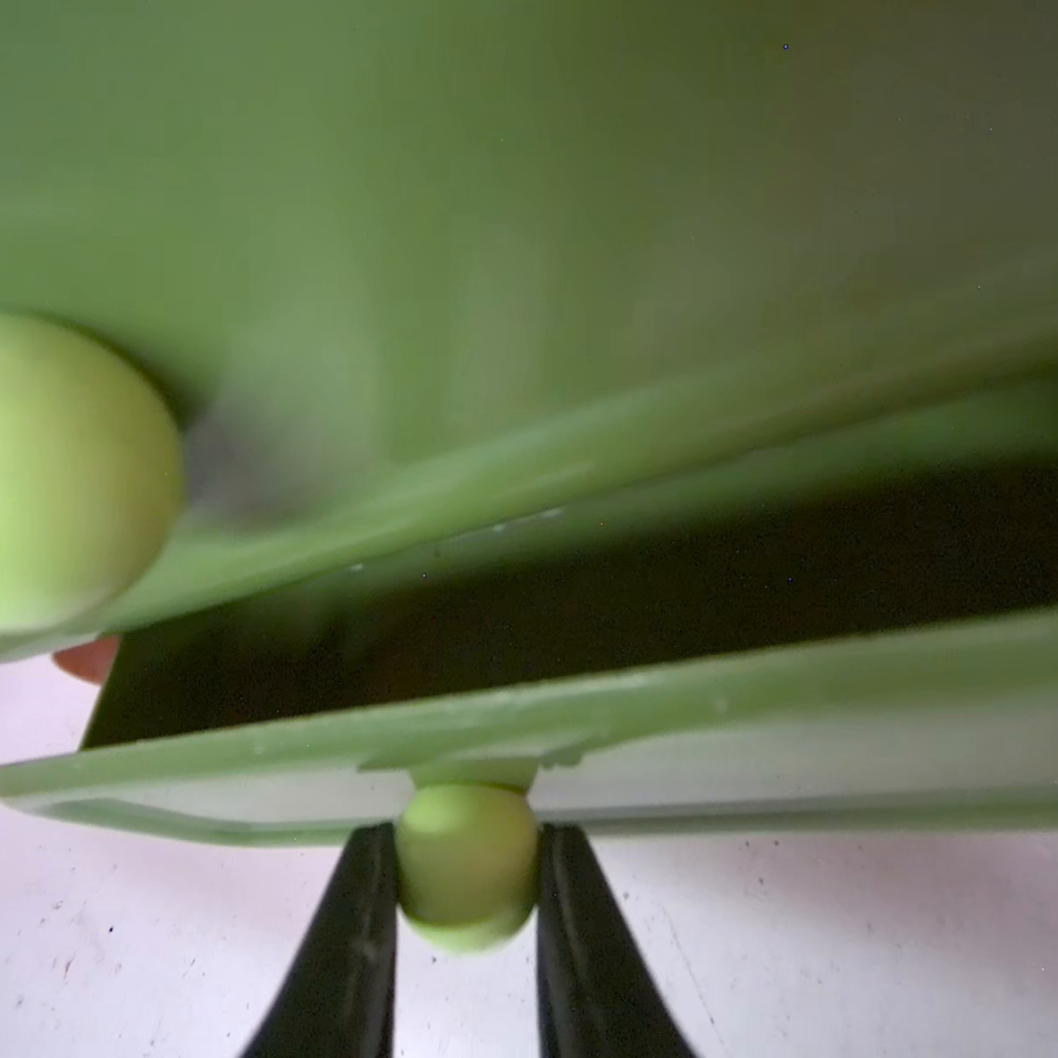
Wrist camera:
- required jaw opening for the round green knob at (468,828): 0.8 inches.
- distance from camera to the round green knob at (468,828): 3.4 inches.
